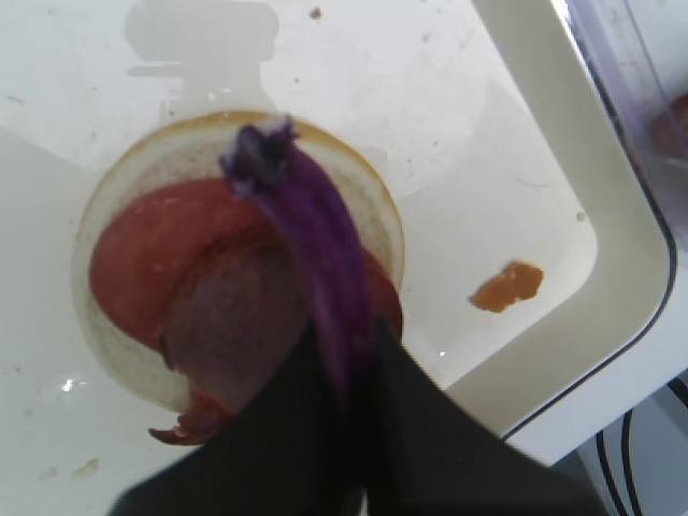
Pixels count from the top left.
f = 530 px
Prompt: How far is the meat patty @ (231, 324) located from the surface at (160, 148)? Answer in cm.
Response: about 4.7 centimetres

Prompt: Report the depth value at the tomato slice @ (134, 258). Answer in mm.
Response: about 130 millimetres

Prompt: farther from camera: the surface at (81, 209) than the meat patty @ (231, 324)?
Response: yes

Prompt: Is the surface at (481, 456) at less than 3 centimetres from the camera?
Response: no

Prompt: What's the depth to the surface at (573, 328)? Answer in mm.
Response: about 186 millimetres

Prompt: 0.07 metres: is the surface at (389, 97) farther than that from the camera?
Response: yes

